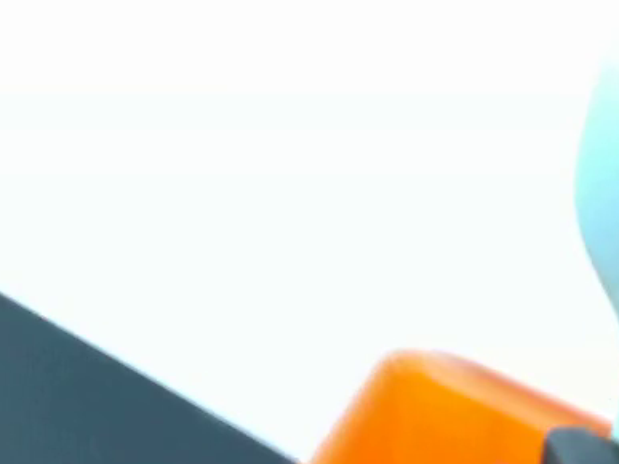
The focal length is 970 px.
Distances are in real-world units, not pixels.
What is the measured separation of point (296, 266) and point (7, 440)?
0.155 m

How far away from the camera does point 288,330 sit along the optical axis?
44.1cm

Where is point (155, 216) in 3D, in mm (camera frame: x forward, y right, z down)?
(442, -70, -7)

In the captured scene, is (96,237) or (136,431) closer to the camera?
(136,431)

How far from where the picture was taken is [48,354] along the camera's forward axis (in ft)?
1.549

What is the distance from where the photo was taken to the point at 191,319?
47.6 centimetres

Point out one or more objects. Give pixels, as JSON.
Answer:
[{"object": "holder", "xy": [407, 461]}]

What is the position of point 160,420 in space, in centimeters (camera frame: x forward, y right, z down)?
(44.0, -6.8, 8.6)

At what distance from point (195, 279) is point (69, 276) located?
0.295ft

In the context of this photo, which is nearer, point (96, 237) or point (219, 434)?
point (219, 434)

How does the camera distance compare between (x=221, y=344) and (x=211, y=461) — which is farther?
(x=221, y=344)

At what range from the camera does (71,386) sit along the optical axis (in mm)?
456

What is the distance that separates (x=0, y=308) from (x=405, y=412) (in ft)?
0.781

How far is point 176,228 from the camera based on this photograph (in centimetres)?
44.0

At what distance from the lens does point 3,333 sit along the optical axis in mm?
483

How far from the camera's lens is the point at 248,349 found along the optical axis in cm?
46.5

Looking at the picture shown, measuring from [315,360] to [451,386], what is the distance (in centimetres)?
10.9

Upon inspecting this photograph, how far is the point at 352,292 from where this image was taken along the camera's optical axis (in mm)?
412
